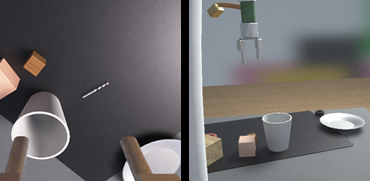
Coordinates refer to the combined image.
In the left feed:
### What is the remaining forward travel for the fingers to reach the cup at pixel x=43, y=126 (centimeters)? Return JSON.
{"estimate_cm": 22.5}

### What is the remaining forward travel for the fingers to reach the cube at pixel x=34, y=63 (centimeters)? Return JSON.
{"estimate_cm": 21.8}

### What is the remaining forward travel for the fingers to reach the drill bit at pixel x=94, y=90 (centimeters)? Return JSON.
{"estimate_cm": 24.1}

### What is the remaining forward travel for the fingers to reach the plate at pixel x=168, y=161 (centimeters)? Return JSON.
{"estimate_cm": 24.1}

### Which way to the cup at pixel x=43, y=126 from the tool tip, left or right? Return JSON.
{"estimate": "left"}

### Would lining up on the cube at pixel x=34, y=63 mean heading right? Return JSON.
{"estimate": false}

